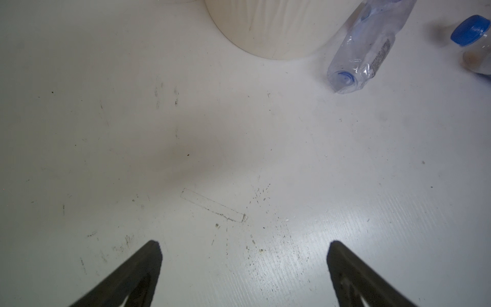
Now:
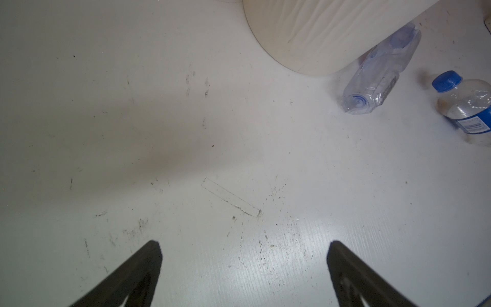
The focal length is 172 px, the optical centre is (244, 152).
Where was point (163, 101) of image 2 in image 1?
[135, 119]
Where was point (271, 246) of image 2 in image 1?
[260, 251]
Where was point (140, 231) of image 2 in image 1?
[128, 247]
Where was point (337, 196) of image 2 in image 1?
[333, 189]
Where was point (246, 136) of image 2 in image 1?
[221, 139]
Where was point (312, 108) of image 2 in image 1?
[294, 95]
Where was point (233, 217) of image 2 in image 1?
[216, 225]
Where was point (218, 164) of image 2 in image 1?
[196, 173]
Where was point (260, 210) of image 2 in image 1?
[244, 214]
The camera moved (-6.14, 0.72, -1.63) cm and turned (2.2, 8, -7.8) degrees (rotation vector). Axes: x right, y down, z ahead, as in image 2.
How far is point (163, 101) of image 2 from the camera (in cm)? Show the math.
In image 1: (135, 119)
Lens distortion: small
Without the rotation = (135, 119) rotated by (-2.2, -8, 7.8) degrees = (105, 105)
Shift in x = 105 - 163 = -58 px
Pixels from centre = 105 - 244 = -139 px
Depth = (focal length * move right - pixels from centre * move ahead) / shift = (172 * (-6.14) - (-139) * (-1.63)) / (-58) = (-1056.08 - 226.57) / (-58) = -1282.65 / (-58) = 22.1 cm
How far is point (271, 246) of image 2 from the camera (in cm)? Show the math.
In image 1: (260, 251)
Lens distortion: small, but non-square pixels can throw off triangulation
Estimated depth ~ 22.5 cm
